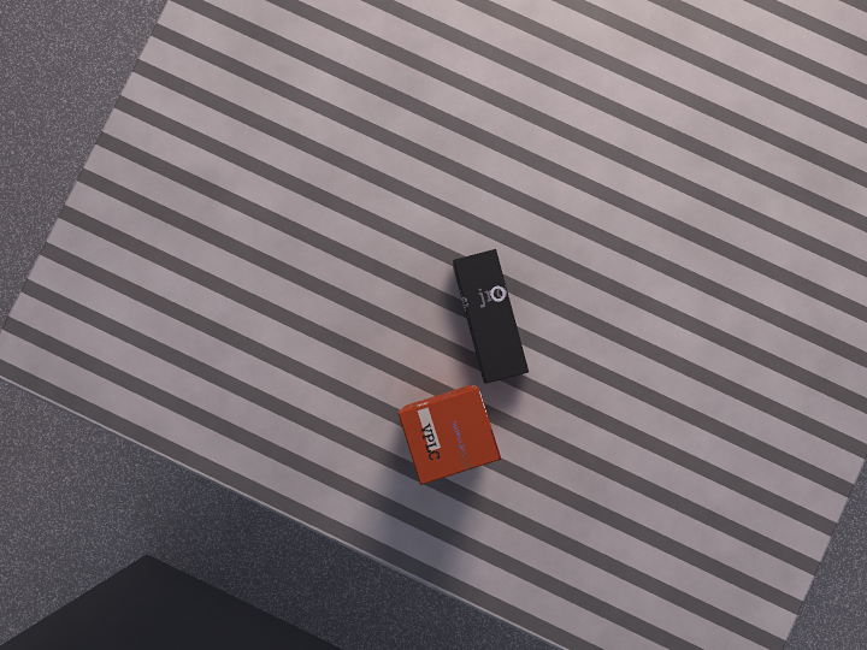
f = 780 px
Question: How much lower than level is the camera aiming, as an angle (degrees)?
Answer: 86°

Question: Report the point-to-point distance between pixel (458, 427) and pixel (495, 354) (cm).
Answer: 9.0 centimeters

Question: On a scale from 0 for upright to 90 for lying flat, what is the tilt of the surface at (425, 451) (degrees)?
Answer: 90°

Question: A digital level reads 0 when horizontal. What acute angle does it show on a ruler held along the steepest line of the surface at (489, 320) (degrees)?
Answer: 0°

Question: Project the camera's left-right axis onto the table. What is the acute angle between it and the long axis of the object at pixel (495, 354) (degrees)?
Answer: 75°

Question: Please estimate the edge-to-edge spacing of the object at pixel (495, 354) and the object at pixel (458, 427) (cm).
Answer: 0.9 centimeters

